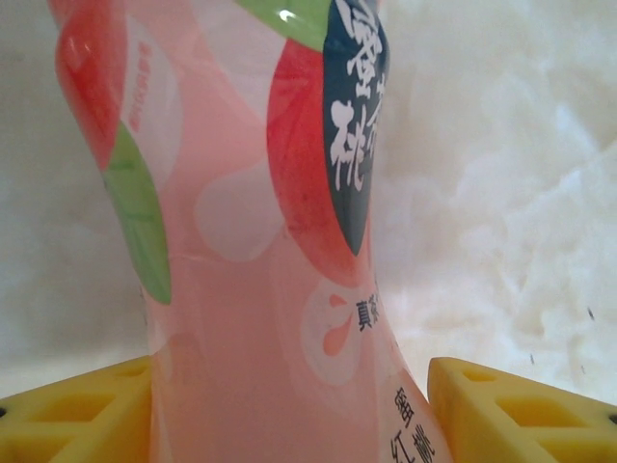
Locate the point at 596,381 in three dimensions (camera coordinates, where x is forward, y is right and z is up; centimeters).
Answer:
(14.9, 11.7, -5.8)

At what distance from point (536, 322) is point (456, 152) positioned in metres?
0.071

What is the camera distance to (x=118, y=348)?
11.1 cm

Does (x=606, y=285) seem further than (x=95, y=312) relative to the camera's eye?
Yes

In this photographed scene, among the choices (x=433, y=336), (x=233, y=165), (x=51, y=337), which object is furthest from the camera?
(x=433, y=336)

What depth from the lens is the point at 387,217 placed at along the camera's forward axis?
0.418ft

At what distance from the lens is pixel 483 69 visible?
0.133 m

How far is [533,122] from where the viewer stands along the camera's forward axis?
0.138 meters

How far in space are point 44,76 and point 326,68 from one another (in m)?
0.088

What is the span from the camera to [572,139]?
0.464 ft

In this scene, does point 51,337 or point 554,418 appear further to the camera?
point 51,337

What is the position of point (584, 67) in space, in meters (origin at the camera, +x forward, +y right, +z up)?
(0.141, 0.106, 0.063)

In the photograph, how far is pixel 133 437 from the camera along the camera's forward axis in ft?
0.228

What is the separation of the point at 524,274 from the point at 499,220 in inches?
0.91

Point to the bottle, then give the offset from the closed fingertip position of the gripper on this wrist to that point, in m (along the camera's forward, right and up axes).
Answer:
(270, 240), offset (-0.036, -0.006, 0.033)

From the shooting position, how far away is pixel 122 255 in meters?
0.110

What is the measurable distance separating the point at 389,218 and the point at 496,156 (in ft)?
0.152

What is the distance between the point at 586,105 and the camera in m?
0.142
